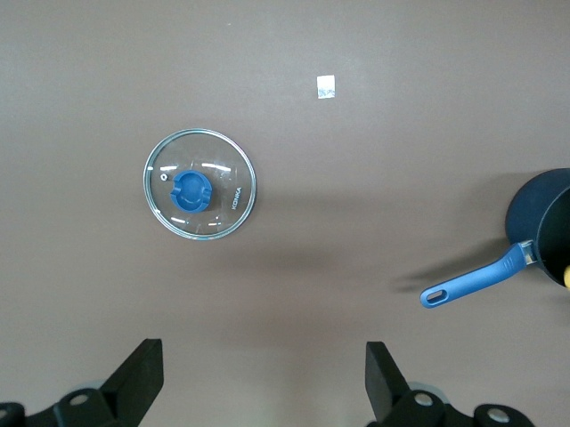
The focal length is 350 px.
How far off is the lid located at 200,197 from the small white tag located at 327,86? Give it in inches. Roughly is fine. 9 inches
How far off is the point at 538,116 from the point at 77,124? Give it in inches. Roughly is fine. 27 inches
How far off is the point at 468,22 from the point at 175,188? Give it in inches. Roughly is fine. 18 inches
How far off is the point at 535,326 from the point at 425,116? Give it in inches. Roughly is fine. 16 inches
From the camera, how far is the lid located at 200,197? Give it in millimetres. 496 millimetres
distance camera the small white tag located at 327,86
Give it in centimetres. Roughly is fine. 49 centimetres
